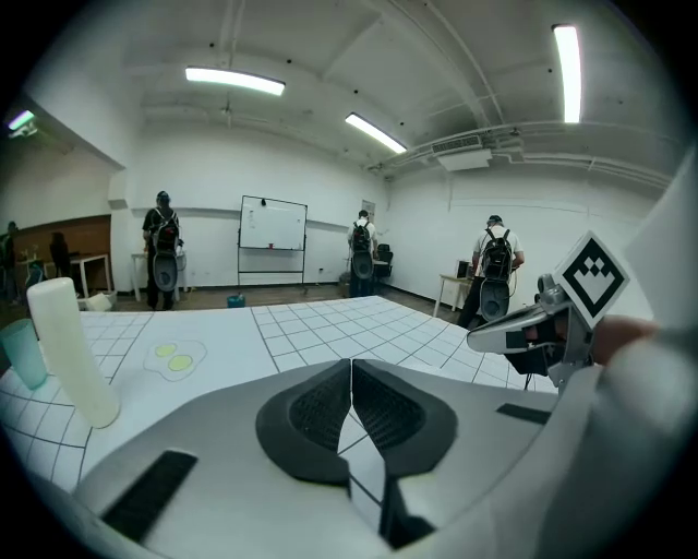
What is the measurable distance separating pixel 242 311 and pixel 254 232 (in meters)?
2.708

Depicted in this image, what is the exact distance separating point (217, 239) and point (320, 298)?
7.102 feet

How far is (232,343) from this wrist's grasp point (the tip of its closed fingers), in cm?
31.8

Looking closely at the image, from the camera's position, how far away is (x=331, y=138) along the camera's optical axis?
275.0 centimetres

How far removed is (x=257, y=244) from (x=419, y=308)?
10.746 feet

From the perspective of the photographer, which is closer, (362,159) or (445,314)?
(445,314)

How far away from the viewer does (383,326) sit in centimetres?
46.3

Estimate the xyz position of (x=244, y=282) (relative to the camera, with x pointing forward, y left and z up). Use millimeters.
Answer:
(2872, 2034, -89)

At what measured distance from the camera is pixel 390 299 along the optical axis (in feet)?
11.285

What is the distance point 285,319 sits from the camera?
1.434ft

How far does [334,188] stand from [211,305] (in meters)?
3.290

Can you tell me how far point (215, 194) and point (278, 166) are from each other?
4.200 ft

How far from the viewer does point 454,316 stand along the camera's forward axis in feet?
9.468

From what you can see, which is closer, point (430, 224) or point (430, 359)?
point (430, 359)

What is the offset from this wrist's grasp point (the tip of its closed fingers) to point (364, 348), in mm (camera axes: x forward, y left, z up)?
(236, -25, -104)

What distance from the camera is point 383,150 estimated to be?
3.039 metres

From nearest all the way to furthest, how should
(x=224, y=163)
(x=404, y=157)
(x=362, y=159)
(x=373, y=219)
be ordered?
(x=224, y=163)
(x=404, y=157)
(x=362, y=159)
(x=373, y=219)

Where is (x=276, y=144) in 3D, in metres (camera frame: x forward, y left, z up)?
(2.522, 1.426, 2.581)

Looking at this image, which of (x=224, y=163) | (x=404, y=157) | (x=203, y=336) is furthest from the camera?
(x=404, y=157)

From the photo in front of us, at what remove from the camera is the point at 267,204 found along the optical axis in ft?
8.587

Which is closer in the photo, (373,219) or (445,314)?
(445,314)

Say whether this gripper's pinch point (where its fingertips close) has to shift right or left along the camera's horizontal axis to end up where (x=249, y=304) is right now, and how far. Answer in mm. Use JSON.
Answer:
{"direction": "left", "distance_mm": 1556}

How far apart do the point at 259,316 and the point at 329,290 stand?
310.8 centimetres

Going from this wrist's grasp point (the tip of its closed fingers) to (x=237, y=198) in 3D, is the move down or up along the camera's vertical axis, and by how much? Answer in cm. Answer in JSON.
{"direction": "up", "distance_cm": 146.6}

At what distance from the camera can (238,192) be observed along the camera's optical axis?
240.9cm

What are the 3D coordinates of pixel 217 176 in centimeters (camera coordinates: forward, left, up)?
(212.1, 229.1, 175.6)

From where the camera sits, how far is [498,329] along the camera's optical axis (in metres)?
0.141
